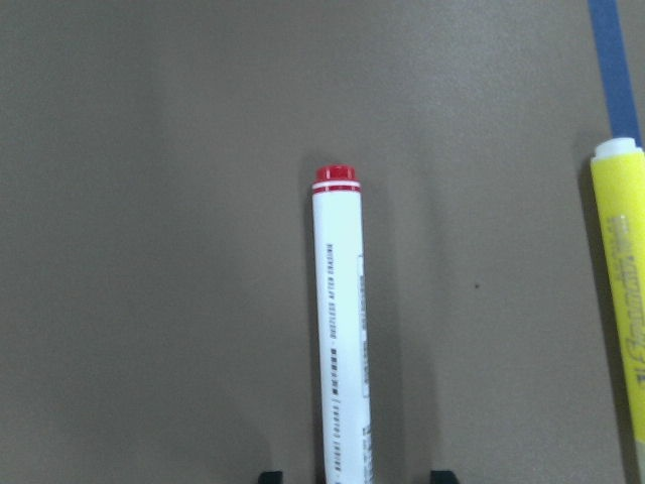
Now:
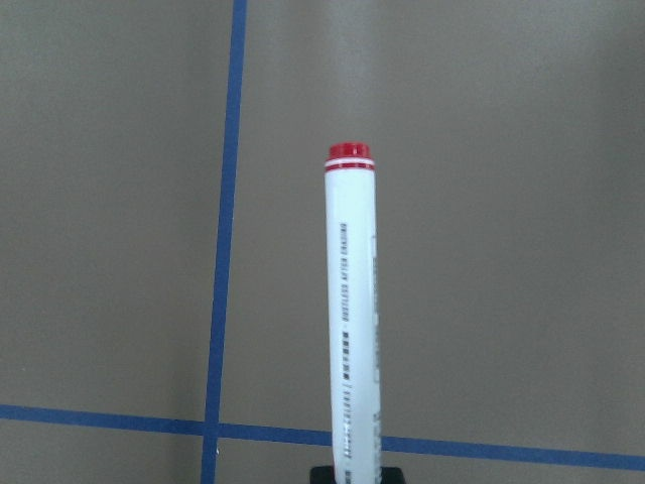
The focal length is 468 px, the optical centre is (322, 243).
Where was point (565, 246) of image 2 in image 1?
[165, 194]
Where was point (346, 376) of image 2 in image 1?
moved
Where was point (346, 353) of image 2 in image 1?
moved
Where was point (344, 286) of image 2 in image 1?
moved
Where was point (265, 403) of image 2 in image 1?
out of view
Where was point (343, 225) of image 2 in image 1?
moved
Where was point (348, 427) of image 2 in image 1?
moved
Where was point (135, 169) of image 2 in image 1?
out of view
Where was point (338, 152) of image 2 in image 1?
moved
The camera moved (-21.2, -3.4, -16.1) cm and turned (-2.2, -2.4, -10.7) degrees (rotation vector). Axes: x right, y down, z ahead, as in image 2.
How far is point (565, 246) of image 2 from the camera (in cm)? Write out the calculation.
Same point in image 1: (165, 194)
Lens distortion: small
Corrected for the turn = (165, 194) rotated by (2.2, 2.4, 10.7) degrees = (199, 150)
Disparity in x = 199 - 565 = -366 px
Pixels from centre = 199 - 322 = -123 px
Depth = (focal length * move right - pixels from centre * move ahead) / disparity = (468 * (-21.2) - (-123) * (-16.1)) / (-366) = (-9921.6 - 1980.3) / (-366) = -11901.9 / (-366) = 32.5 cm
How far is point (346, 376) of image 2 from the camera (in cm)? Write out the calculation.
Same point in image 1: it moved, so can't triangulate
Estimated depth: about 12.7 cm
